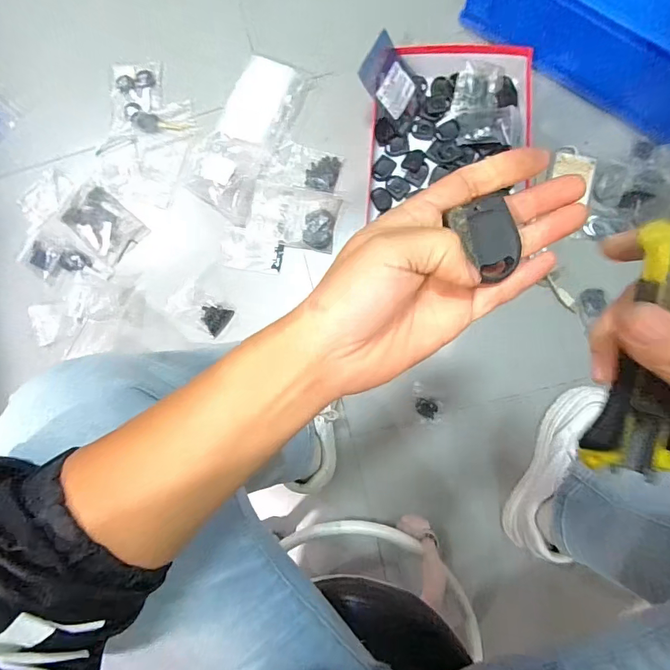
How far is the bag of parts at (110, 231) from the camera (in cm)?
70.8
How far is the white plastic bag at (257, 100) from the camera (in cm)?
69.2
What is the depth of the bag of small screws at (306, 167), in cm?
68.8
